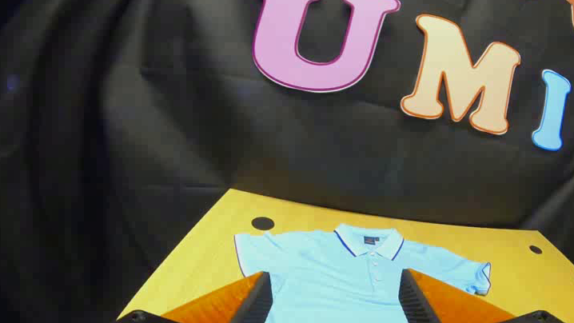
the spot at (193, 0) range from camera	46 cm.
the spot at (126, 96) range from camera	56 cm.
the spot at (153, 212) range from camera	66 cm.
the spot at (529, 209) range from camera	52 cm.
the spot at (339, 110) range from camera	54 cm.
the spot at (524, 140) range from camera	46 cm.
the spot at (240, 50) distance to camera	51 cm.
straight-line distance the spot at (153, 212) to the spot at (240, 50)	53 cm.
